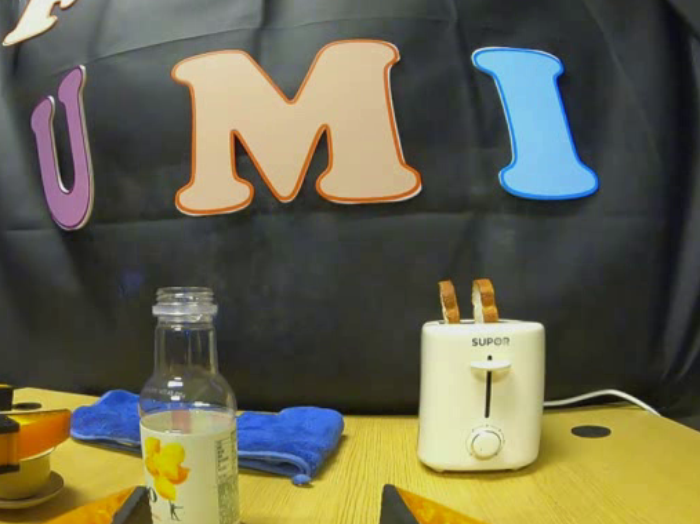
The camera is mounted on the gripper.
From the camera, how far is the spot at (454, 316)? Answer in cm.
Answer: 59.5 centimetres.
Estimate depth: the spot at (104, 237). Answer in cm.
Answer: It's 76.9 centimetres away.
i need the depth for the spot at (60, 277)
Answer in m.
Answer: That's 0.774 metres.
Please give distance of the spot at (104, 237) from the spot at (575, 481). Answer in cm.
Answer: My estimate is 90.4 centimetres.
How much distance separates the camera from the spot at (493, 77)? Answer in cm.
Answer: Its depth is about 75.4 centimetres.
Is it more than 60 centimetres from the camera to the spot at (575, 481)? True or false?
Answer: False
